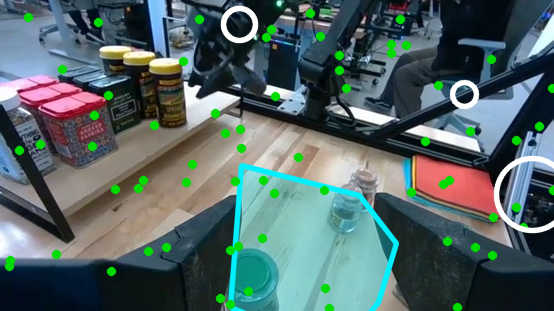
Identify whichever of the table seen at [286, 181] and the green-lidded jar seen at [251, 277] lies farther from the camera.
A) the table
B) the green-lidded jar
A)
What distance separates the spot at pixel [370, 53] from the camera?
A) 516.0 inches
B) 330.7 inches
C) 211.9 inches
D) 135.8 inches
D)
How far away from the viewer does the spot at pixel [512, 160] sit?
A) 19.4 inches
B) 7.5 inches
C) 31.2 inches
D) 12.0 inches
A)
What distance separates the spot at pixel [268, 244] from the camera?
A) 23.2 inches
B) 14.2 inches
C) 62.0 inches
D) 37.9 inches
B)
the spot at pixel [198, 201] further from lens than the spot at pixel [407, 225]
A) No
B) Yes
B)
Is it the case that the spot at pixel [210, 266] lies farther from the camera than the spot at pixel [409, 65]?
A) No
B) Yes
A)
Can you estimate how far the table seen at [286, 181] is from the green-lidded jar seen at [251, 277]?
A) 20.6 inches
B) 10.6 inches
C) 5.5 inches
B)
